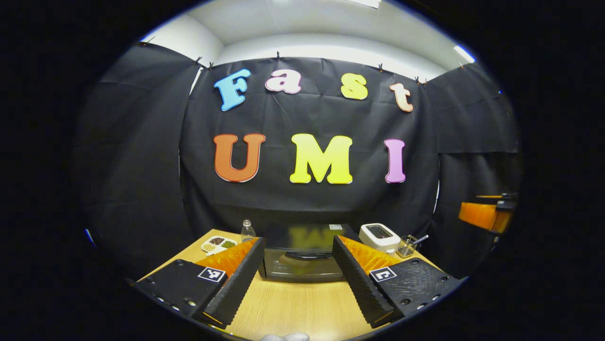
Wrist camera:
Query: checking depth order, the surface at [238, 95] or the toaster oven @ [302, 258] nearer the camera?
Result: the toaster oven @ [302, 258]
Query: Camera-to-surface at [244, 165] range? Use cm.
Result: around 74.2 centimetres
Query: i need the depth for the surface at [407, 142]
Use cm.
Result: around 72.6 centimetres
